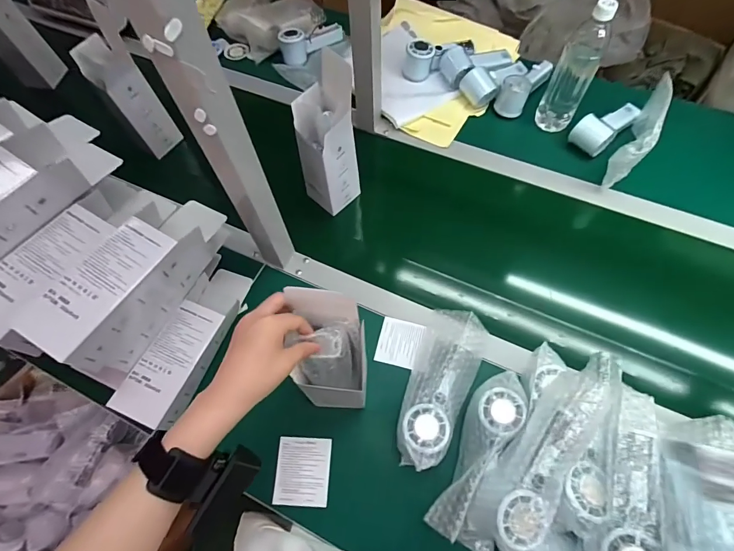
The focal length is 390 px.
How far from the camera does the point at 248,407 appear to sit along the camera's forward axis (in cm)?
33.6

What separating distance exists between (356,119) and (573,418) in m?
0.626

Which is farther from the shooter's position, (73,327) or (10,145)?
(10,145)

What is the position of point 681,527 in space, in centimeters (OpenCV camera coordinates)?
(28.0, 22.4, 34.3)

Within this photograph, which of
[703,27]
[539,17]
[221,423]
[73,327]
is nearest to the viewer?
[221,423]

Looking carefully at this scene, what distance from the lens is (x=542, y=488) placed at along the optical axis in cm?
39.8

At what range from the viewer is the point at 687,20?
72.42 inches

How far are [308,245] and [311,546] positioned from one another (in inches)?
19.68

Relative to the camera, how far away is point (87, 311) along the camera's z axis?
1.306 ft

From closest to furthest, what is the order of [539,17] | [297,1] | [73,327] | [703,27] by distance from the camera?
1. [73,327]
2. [297,1]
3. [539,17]
4. [703,27]

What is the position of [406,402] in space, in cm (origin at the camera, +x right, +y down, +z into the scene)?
(5.2, 16.4, 49.7)

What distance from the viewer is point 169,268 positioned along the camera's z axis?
458 mm

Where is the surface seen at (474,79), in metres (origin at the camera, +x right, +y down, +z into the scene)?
(0.210, -0.382, 0.750)

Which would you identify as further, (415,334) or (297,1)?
(297,1)

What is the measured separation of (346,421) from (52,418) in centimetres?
80.4

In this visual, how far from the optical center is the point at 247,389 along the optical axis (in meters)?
0.331

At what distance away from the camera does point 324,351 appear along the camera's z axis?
41.3 cm

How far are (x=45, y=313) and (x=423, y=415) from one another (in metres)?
0.430

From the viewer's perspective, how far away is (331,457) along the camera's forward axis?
0.522 meters

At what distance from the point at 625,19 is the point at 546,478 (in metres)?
1.508

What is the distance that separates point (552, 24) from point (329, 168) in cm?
131.2

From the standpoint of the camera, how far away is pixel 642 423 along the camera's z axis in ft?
1.367

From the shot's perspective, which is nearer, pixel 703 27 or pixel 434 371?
pixel 434 371
